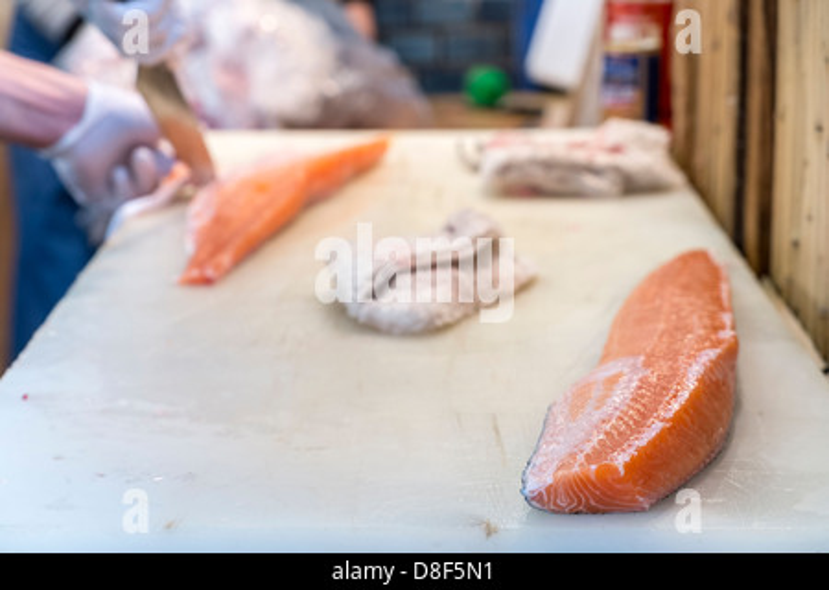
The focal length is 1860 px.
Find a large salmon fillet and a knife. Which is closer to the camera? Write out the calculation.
Large salmon fillet: pixel (643, 399), depth ≈ 180.8 cm
Knife: pixel (175, 120), depth ≈ 247.0 cm
Compare the depths: 180.8 < 247.0
Answer: large salmon fillet
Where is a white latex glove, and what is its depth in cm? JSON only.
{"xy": [111, 150], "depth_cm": 256.5}
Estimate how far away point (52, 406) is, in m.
1.92
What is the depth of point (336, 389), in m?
1.96
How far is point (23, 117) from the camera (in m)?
2.46
